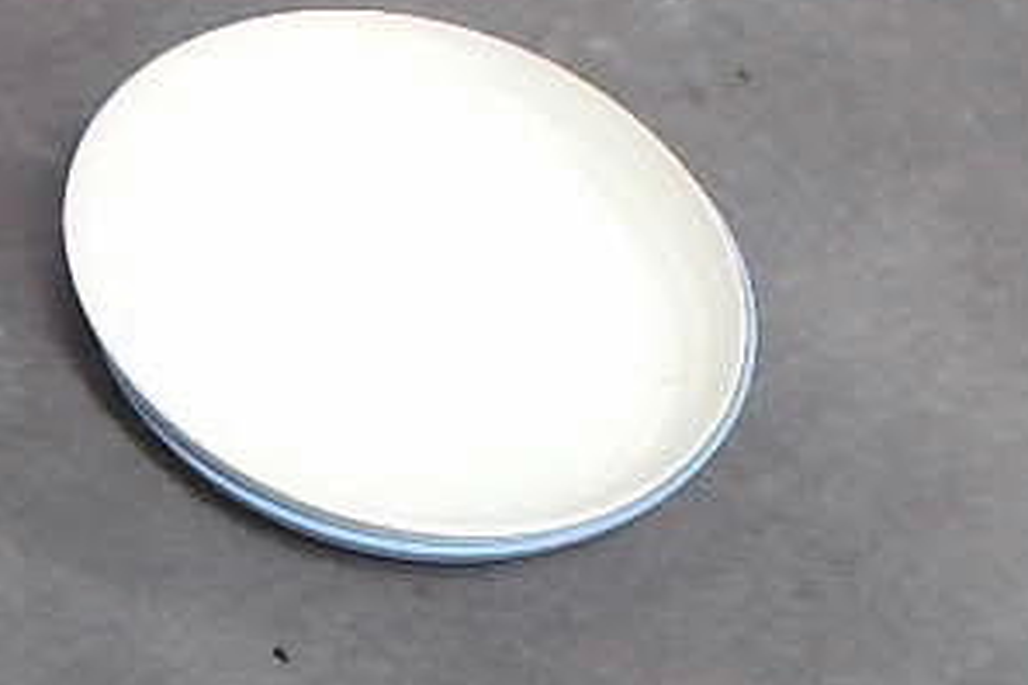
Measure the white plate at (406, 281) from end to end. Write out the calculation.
True span ≈ 20.4 cm
Endpoints: (74, 283), (745, 283)
Span in the image = 745 − 74 = 671 px
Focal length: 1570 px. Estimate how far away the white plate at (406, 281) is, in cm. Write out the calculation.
Depth = focal length × true span / span in the image = 1570 × 20.4 / 671 = 47.7 cm
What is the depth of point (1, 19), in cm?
52.8
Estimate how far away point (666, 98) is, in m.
0.570
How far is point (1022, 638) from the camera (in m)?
0.471
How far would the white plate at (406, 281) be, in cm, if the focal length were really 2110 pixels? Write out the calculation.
Depth = focal length × true span / span in the image = 2110 × 20.4 / 671 = 64.1 cm
